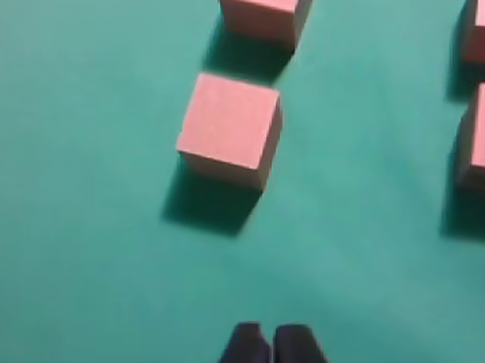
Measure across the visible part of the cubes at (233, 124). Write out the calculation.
True size ≈ 3.7 cm
Edges: (216, 178), (246, 84)
Size in pixels = √((246 − 216)² + (178 − 84)²) = 99 px
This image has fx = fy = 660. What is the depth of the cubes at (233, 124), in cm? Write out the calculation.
Distance from the camera = focal length × true size ÷ size in pixels = 660 × 3.7 ÷ 99 = 24.7 cm
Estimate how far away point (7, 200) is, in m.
0.259
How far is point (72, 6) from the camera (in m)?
0.281
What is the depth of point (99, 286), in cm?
25.3
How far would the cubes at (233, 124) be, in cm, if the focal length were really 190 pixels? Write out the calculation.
Distance from the camera = focal length × true size ÷ size in pixels = 190 × 3.7 ÷ 99 = 7.1 cm
